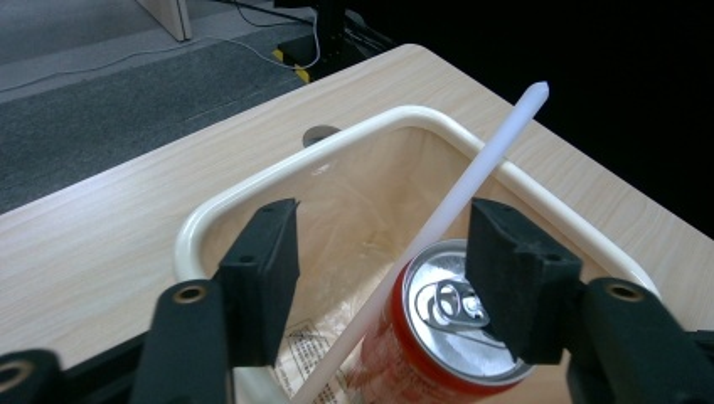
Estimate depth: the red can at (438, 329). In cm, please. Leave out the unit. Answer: 12.5
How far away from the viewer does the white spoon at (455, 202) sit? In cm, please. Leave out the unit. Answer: 16.7
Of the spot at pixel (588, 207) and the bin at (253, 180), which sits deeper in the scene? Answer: spot at pixel (588, 207)
